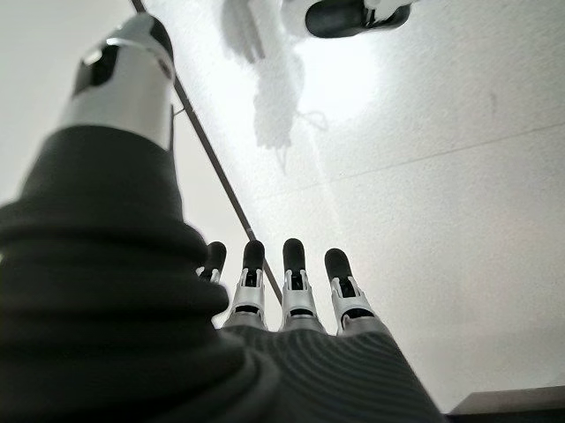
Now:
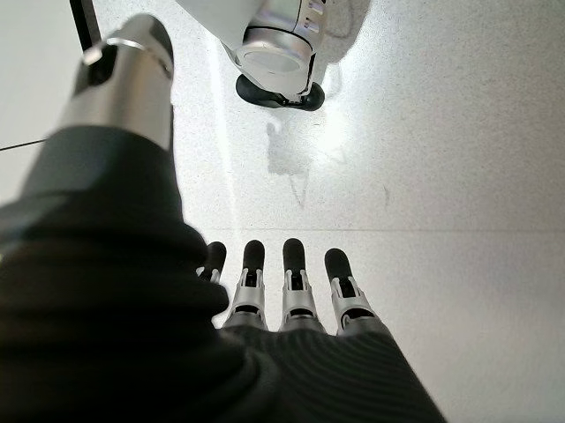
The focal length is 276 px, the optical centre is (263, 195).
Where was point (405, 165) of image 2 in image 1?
[513, 59]
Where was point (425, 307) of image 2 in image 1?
[544, 213]
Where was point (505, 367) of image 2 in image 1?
out of view
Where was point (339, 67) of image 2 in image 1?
out of view
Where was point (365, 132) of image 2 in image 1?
[461, 33]
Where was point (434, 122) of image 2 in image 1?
[540, 1]
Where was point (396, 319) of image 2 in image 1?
[513, 232]
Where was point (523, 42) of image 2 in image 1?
out of view
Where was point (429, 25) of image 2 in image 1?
out of view
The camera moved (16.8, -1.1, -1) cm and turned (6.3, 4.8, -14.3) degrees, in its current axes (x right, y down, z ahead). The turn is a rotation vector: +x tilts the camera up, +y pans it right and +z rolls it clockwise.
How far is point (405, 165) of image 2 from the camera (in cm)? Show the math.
In image 1: (513, 59)
Lens distortion: too large to triangulate
Depth by eye ≈ 64.1 cm
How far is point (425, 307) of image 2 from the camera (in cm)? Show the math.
In image 1: (544, 213)
Lens distortion: too large to triangulate
Depth by eye ≈ 77.1 cm
